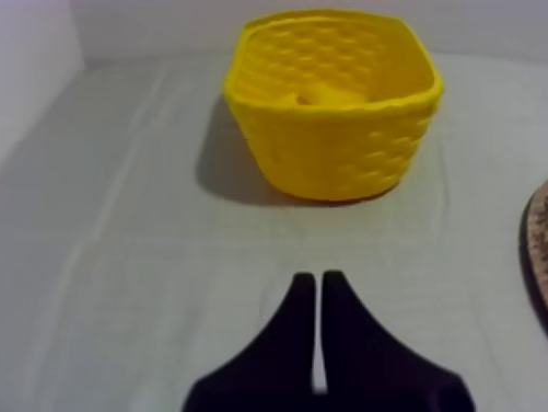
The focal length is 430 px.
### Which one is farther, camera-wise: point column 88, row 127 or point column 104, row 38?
Point column 104, row 38 sits farther back.

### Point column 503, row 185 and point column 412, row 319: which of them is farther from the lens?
point column 503, row 185

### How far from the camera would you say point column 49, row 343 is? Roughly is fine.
About 29 cm from the camera.

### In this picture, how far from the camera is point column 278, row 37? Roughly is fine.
Roughly 47 cm from the viewpoint.

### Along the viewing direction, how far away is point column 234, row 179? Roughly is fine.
I'd say 42 cm.

